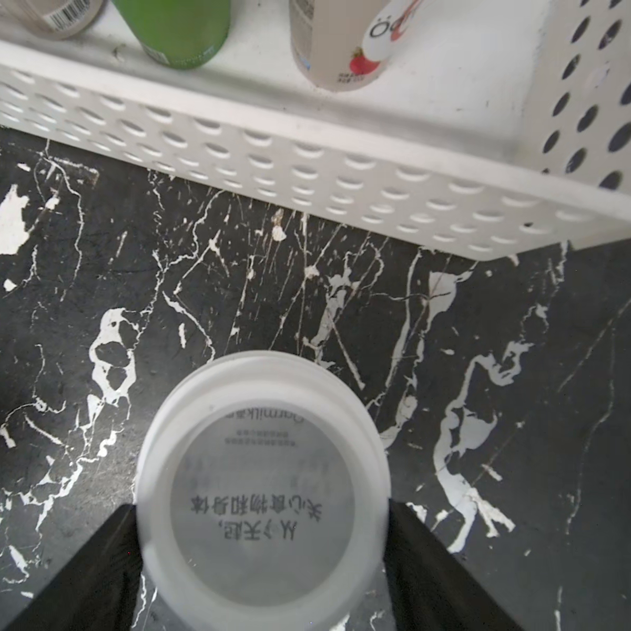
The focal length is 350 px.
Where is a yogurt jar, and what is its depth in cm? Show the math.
Pixel: (263, 482)
Edge pixels: (135, 491), (389, 491)
Size in the image = 389 - 135 = 254 px
True size ≈ 6.0 cm
Depth = focal length · true size / size in the image = 350 · 6.0 / 254 = 8.3 cm
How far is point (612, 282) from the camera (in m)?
0.161
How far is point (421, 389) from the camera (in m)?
0.165
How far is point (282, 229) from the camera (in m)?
0.170
